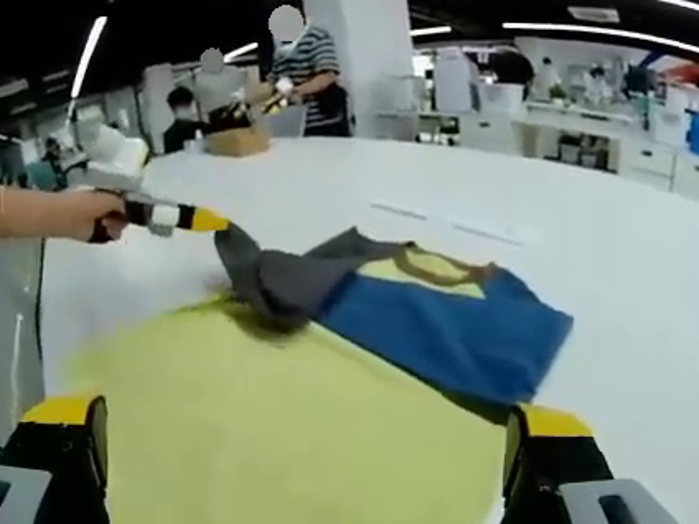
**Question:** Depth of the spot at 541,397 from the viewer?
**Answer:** The camera is 22.6 centimeters from the spot at 541,397.

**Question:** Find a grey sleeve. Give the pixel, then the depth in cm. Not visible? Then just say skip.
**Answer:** 271,277, 34.6 centimeters

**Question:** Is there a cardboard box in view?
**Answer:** yes

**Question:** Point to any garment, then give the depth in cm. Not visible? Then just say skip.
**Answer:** 440,313, 31.4 centimeters

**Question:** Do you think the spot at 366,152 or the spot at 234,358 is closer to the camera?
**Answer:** Going with the spot at 234,358.

